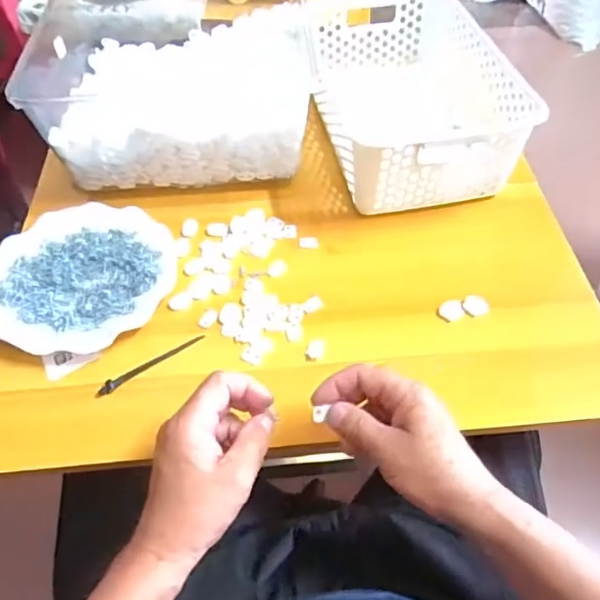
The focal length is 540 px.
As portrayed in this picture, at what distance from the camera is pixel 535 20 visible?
1963 mm

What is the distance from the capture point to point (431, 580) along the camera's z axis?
0.440m

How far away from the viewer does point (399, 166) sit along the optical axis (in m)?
0.547

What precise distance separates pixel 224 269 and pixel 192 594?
299 millimetres

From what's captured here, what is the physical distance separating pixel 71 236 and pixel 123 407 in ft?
0.653

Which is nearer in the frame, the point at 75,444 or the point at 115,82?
the point at 75,444

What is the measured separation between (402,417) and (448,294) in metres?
0.209

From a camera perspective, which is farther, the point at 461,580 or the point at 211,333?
the point at 211,333

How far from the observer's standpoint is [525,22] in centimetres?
198.3

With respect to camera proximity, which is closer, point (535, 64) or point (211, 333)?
point (211, 333)

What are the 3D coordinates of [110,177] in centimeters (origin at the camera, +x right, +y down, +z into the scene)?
(-21.2, -13.7, 60.8)

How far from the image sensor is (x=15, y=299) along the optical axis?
20.92 inches

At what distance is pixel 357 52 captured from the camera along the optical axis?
743 mm

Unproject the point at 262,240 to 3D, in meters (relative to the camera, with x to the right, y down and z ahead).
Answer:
(-0.041, -0.065, 0.591)

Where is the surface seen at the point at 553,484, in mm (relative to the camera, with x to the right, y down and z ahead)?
(540, 391, 1144)

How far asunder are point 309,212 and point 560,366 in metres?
0.306

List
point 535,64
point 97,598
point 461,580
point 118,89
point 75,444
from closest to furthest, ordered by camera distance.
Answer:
point 97,598 → point 461,580 → point 75,444 → point 118,89 → point 535,64

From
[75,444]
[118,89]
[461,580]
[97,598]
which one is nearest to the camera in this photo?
[97,598]

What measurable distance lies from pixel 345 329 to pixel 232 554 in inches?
8.67

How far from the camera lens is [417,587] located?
0.444 metres

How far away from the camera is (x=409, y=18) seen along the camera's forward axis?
724 mm

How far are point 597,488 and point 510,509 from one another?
89.0cm

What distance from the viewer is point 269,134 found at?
60.7cm
